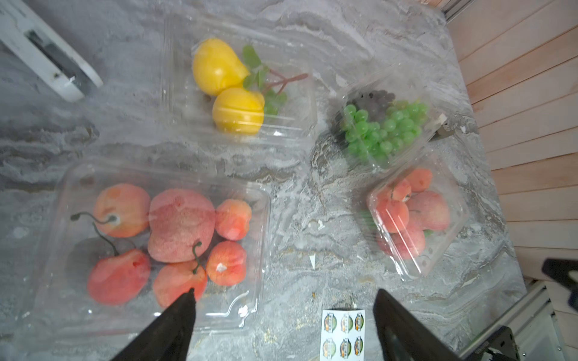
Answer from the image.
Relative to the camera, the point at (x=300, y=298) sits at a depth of 0.270 m.
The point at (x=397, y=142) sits 0.307 m from the camera.
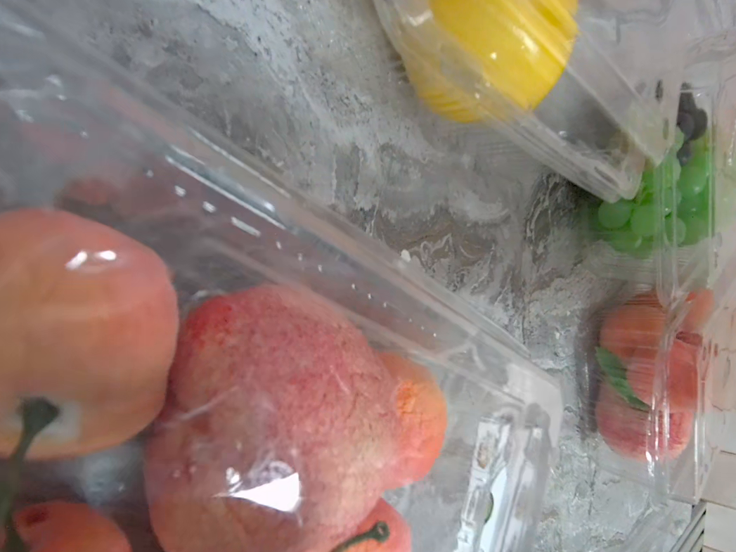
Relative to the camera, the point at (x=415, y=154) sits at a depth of 0.206 m.
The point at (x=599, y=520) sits 0.375 m from the camera.
